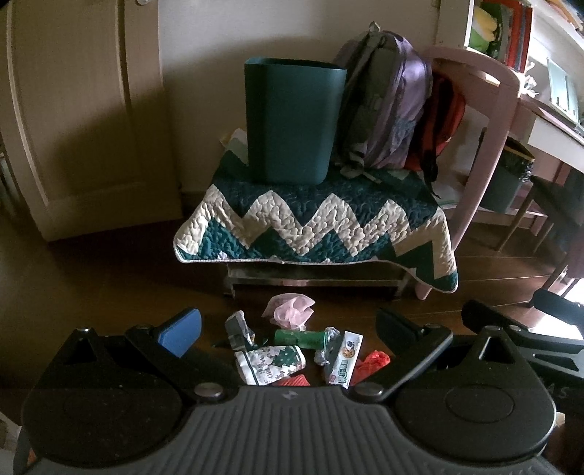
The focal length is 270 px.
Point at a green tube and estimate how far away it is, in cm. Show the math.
Location: (297, 337)
Endpoints: (273, 338), (323, 340)
Span in pixels = sqrt((323 - 273)^2 + (340 - 338)^2) = 50 px
Physical span ≈ 13.3 cm
Depth = focal length * physical span / span in pixels = 270 * 13.3 / 50 = 71.8 cm
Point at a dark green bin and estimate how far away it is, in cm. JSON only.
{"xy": [292, 121], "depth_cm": 52.1}
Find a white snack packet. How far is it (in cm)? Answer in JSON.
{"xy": [345, 358], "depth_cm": 64.7}
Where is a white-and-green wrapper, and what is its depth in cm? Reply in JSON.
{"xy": [268, 366], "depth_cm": 62.7}
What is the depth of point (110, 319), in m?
0.733
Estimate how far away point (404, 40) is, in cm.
51.6
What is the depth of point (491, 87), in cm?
45.4
